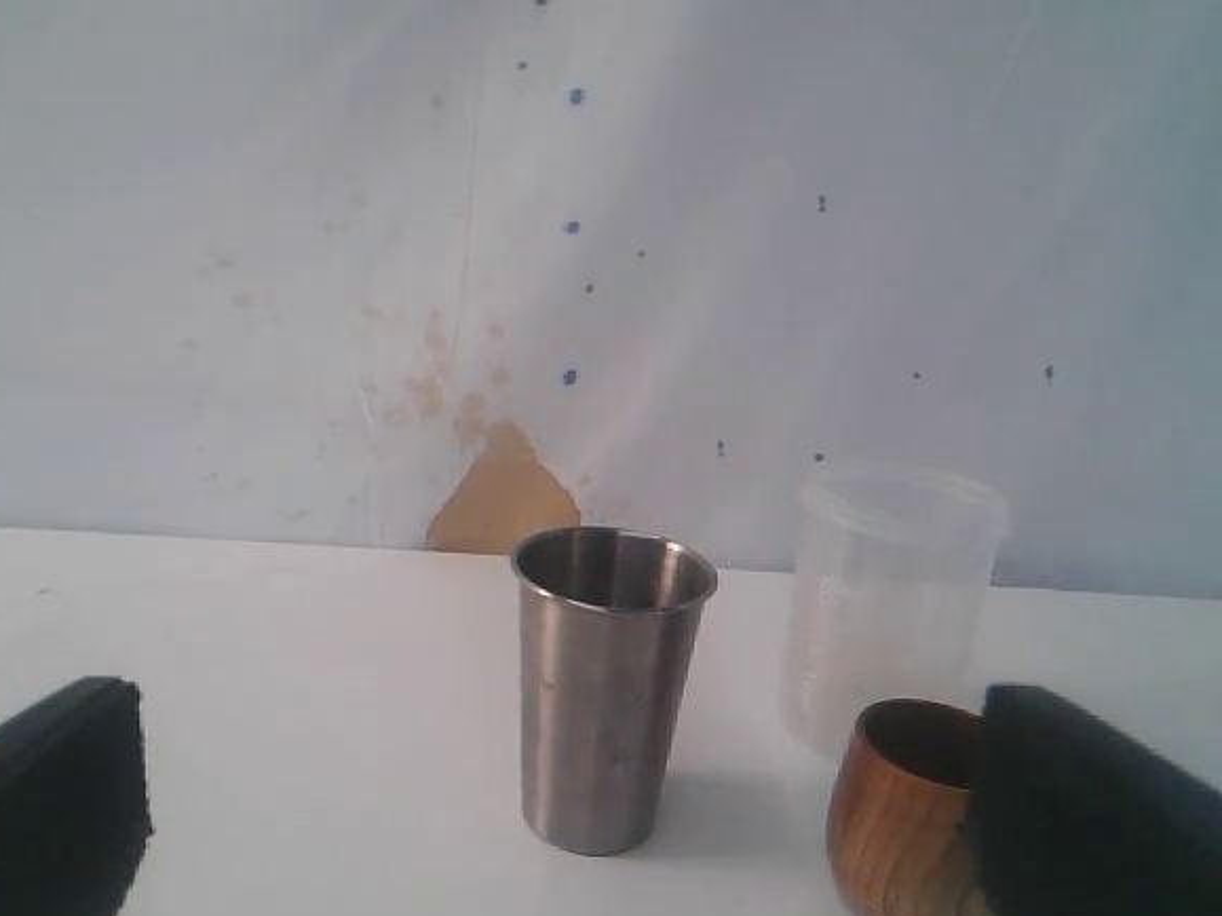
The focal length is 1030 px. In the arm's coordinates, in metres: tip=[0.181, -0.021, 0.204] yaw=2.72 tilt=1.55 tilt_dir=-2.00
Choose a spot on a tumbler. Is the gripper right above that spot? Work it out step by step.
Tumbler: pixel (606, 687)
Spot straight below the gripper: below the image
Offset right in the image ≈ 0.040 m
Offset up in the image ≈ 0.251 m
Image right, in the arm's axes = (cos(yaw), sin(yaw)) = (cos(2.72), sin(2.72)) = (-0.912, 0.409)
Image up, in the arm's axes = (-sin(yaw), cos(yaw)) = (-0.409, -0.912)
Move = offset right · image right + offset up · image up = 0.040 · (-0.912, 0.409) + 0.251 · (-0.409, -0.912) = (-0.139, -0.213) m
New position = tip + move = (0.181, -0.021) + (-0.139, -0.213) = (0.042, -0.234) m
Distance to move = √((-0.139)² + (-0.213)²) = 0.254 m
Lined up (within 0.02 m)? 0.254 ≥ 0.02, so no
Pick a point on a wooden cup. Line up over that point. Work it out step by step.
Wooden cup: pixel (902, 824)
Spot straight below the gripper: below the image
Offset right in the image ≈ 0.151 m
Offset up in the image ≈ 0.215 m
Image right, in the arm's axes = (cos(yaw), sin(yaw)) = (cos(2.72), sin(2.72)) = (-0.912, 0.409)
Image up, in the arm's axes = (-sin(yaw), cos(yaw)) = (-0.409, -0.912)
Move = offset right · image right + offset up · image up = 0.151 · (-0.912, 0.409) + 0.215 · (-0.409, -0.912) = (-0.226, -0.134) m
New position = tip + move = (0.181, -0.021) + (-0.226, -0.134) = (-0.045, -0.155) m
Distance to move = √((-0.226)² + (-0.134)²) = 0.263 m
Lined up already (within 0.02 m)? 0.263 ≥ 0.02, so no
